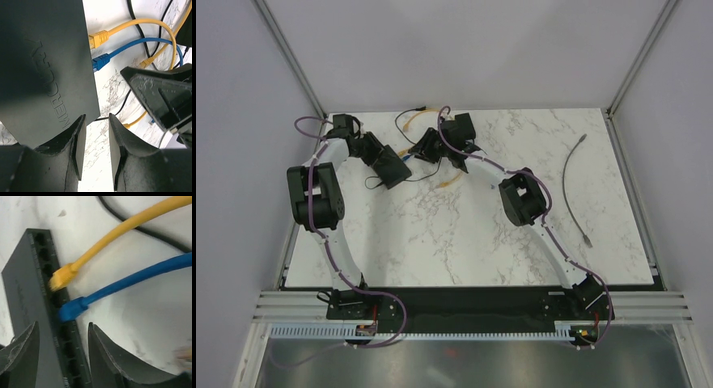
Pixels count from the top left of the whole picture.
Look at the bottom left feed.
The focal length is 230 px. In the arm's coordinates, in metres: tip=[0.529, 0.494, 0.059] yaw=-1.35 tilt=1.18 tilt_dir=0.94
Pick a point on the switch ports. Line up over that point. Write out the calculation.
Switch ports: at (67, 335)
Spot straight below the gripper: (108, 322)
Offset right in the picture ~ -0.038 m
Offset up in the picture ~ -0.016 m
Picture right, in the arm's axes = (cos(yaw), sin(yaw)) = (cos(-1.35), sin(-1.35)) = (0.219, -0.976)
Picture up, in the arm's axes = (-sin(yaw), cos(yaw)) = (0.976, 0.219)
Move = offset right * picture right + offset up * picture up = -0.038 * (0.219, -0.976) + (-0.016) * (0.976, 0.219) = (-0.024, 0.034) m
New position = tip + move = (0.529, 0.494) + (-0.024, 0.034) = (0.505, 0.528) m
Length of the move = sqrt((-0.024)**2 + 0.034**2) = 0.042 m
Lined up before moving (within 0.02 m)? 0.042 >= 0.02, so no
